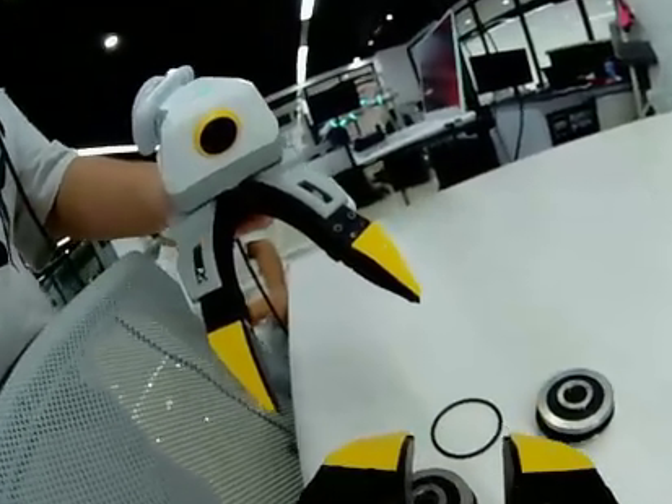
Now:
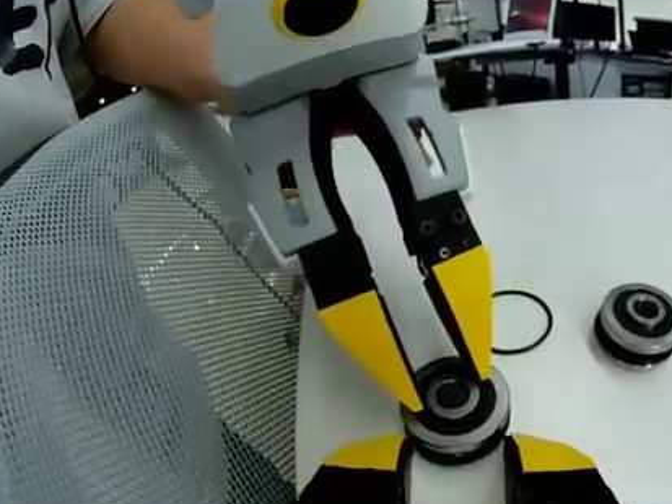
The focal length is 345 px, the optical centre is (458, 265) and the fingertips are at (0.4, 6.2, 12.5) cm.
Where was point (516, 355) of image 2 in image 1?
[473, 457]
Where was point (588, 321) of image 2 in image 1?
[530, 414]
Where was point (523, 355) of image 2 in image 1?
[479, 456]
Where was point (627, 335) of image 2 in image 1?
[563, 423]
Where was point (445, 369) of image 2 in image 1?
[414, 484]
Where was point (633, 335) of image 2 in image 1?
[569, 421]
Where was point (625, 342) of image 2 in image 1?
[563, 428]
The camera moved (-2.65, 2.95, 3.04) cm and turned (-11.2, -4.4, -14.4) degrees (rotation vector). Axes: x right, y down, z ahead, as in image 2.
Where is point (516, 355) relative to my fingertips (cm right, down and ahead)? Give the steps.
Match in image 1: (473, 457)
Lens distortion: too large to triangulate
Depth by eye ≈ 15.5 cm
Right of the camera ≈ 2.7 cm
Down from the camera ≈ 4.2 cm
From the fingertips = (right, down, depth) - fingertips = (2.7, 4.2, 15.5) - (0.4, 6.2, 12.5) = (2.3, -2.0, 3.0) cm
Between the fingers? no
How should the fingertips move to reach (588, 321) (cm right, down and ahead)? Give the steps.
Match in image 1: (530, 414)
Lens distortion: significant, but it mostly cancels in the depth
With the camera's turn undone = (530, 414) rotated by (11.2, 4.4, 14.4) degrees = (523, 357)
Shift in x = 523 - 588 = -65 px
Pixels from centre = 523 - 458 = 65 px
Depth = (focal length × move right - pixels from centre × move ahead) / shift = (345 × (-2.65) - 65 × 3.04) / (-65) = (-914.25 - 197.6) / (-65) = -1111.85 / (-65) = 17.1 cm
Right of the camera ≈ 6.8 cm
Down from the camera ≈ 2.9 cm
From the fingertips = (right, down, depth) - fingertips = (6.8, 2.9, 17.1) - (0.4, 6.2, 12.5) = (6.4, -3.3, 4.6) cm
Between the fingers? no
